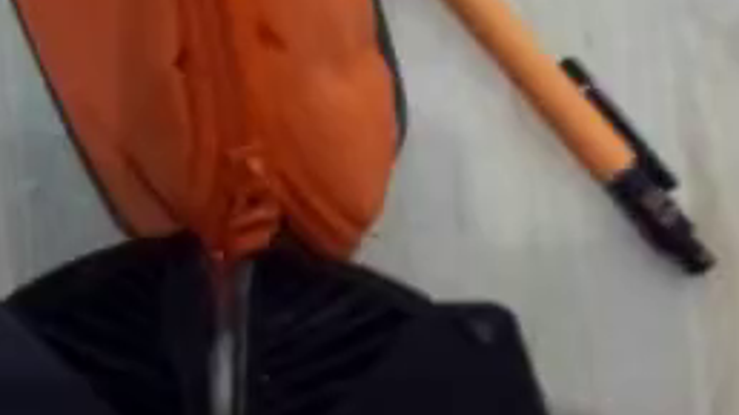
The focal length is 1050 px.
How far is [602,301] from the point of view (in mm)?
287

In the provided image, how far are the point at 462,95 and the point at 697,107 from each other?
2.49 inches

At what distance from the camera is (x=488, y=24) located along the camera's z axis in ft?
0.917

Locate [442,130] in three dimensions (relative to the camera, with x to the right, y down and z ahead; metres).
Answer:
(0.018, -0.021, 0.282)

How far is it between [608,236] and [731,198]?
3.5 centimetres

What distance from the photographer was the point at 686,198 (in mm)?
293

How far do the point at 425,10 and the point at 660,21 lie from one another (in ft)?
0.209

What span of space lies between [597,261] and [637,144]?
0.106ft

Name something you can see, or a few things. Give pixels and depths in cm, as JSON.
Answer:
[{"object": "orange pen", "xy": [517, 52], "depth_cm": 28.0}]

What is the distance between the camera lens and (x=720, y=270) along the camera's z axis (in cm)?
29.3

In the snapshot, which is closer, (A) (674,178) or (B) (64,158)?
(B) (64,158)

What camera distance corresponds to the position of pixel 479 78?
0.285 m

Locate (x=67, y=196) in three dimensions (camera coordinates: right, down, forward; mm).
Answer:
(-78, -3, 262)

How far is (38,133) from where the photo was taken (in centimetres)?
26.2

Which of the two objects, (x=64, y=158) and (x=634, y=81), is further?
(x=634, y=81)

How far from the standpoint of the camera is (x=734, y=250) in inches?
11.59

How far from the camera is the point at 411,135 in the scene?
28.0cm
